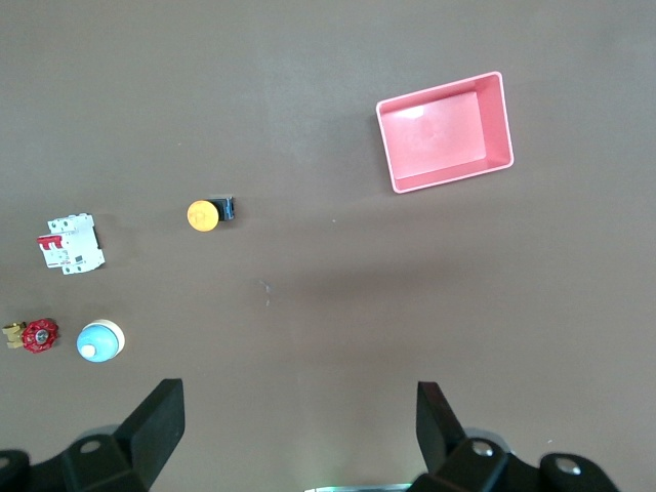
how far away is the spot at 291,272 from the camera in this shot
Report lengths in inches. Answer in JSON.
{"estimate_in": 23.0}
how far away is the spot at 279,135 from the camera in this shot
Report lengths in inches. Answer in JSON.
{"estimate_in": 21.2}
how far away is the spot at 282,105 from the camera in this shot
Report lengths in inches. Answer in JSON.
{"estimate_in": 20.8}
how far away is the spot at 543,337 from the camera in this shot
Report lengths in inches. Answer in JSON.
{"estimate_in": 23.2}
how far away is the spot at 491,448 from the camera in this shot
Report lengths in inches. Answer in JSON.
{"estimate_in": 4.1}
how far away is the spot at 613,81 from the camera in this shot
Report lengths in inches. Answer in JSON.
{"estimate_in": 19.6}
